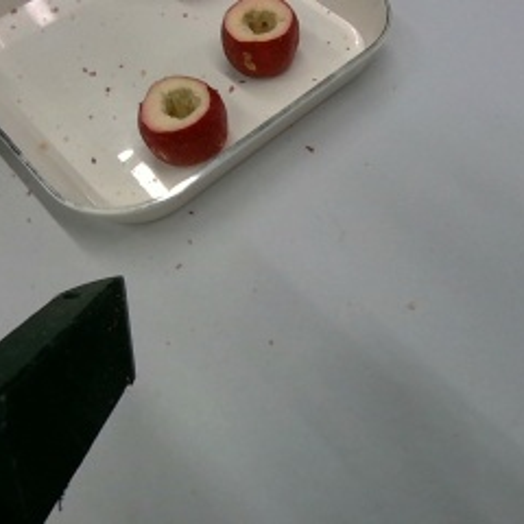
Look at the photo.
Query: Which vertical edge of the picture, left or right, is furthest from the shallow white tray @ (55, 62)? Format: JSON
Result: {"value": "right"}
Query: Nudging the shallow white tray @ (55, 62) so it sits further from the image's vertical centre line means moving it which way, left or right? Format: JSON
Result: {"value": "left"}
